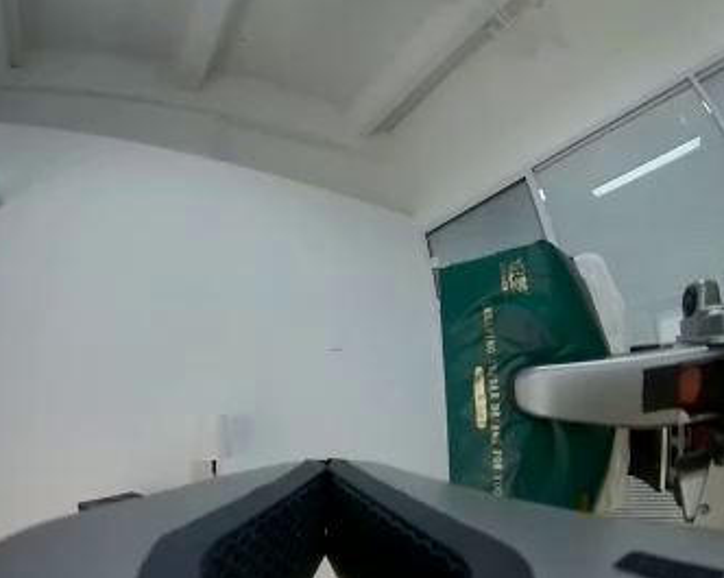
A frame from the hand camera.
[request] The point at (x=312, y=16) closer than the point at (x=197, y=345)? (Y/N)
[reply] N.
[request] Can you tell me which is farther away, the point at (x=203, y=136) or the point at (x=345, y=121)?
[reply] The point at (x=345, y=121).
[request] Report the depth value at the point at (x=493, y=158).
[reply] Around 2.15 meters.
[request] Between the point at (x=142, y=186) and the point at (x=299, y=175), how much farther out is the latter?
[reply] Around 0.87 meters.
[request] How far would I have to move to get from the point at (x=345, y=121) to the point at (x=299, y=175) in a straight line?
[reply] Around 0.82 meters.
